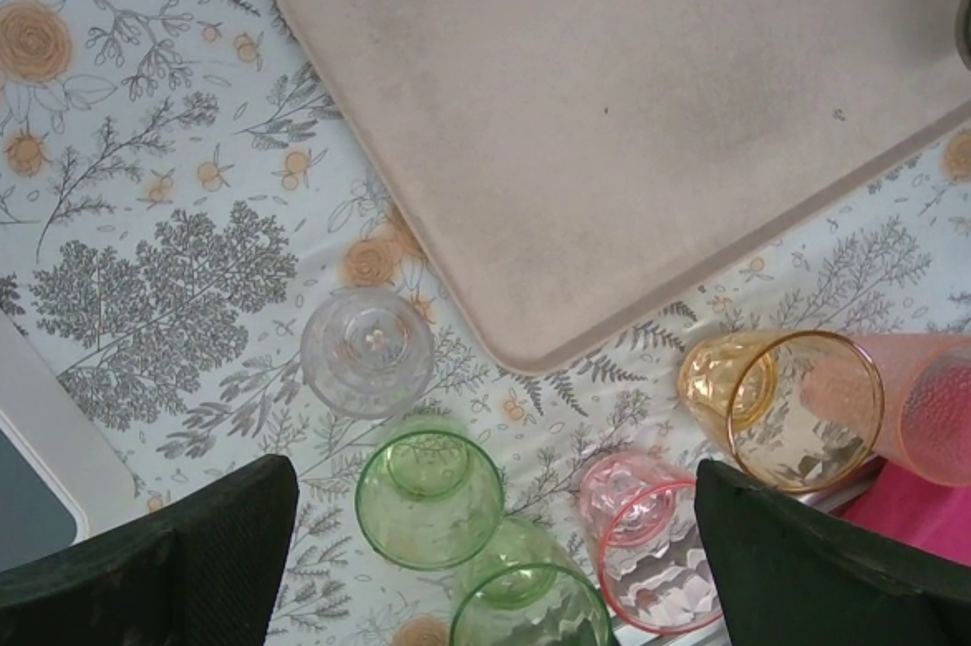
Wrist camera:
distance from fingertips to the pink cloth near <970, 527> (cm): 38.0
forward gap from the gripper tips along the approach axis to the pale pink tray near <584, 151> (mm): 259
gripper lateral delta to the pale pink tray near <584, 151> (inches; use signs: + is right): 2.0
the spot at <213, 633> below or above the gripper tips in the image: below
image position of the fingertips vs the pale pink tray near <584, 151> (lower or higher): lower
